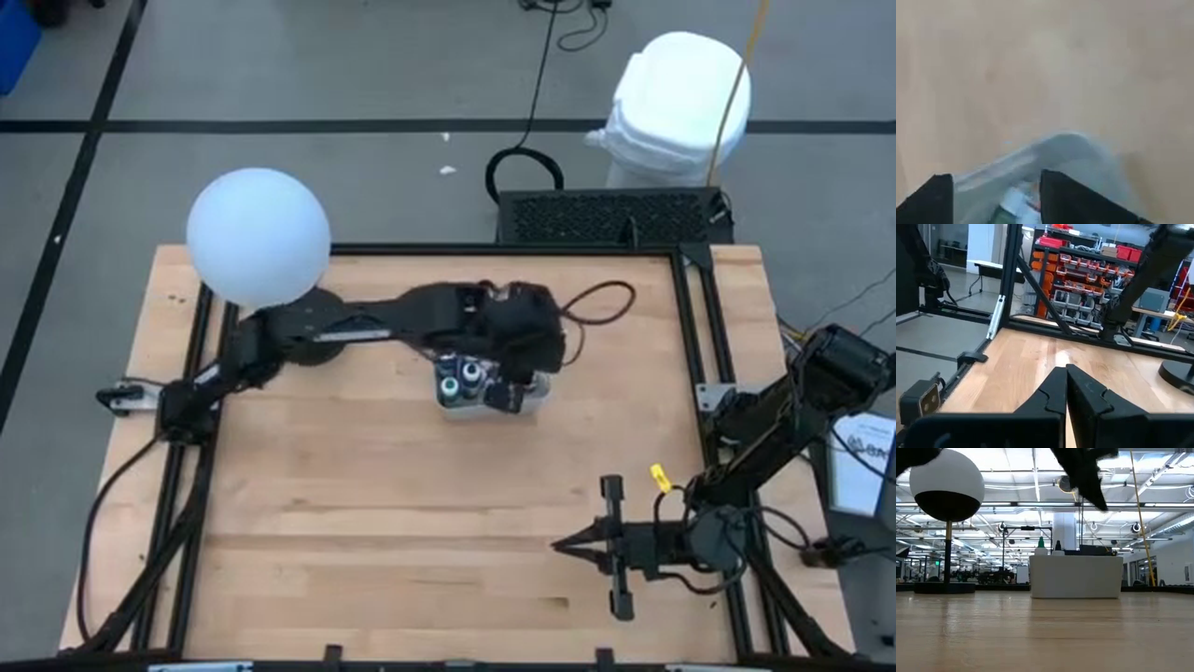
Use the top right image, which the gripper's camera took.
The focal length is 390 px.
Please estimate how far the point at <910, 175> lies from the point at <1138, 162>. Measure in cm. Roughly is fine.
17 cm

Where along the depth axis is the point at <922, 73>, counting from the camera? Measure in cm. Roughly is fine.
32 cm

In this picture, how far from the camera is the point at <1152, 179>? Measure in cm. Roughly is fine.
27 cm

